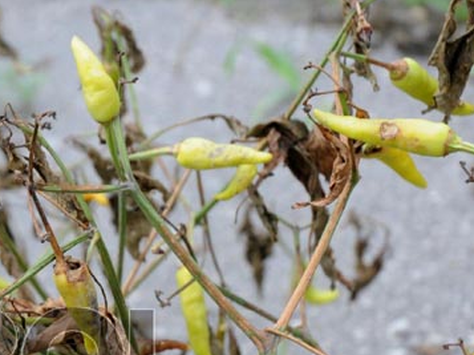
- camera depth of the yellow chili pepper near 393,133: 45 centimeters
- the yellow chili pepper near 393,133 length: 3 centimeters
